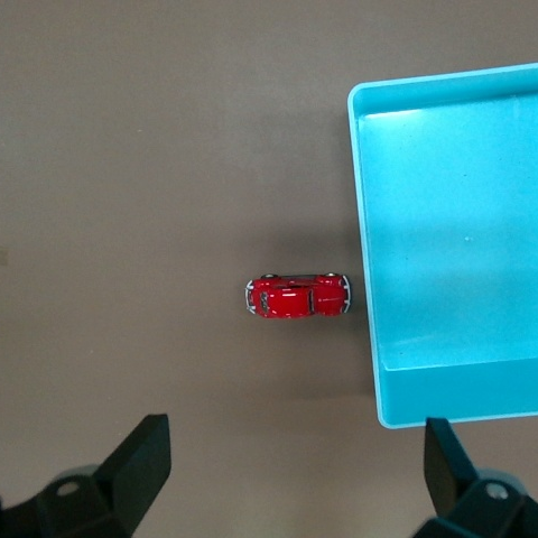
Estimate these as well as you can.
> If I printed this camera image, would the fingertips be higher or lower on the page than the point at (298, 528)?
higher
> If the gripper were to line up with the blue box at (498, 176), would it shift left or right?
right
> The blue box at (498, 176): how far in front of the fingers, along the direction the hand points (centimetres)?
approx. 31.1 centimeters
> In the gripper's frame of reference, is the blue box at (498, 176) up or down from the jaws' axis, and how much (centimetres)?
12.5 centimeters up
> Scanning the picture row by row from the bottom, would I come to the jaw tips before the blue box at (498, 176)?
yes
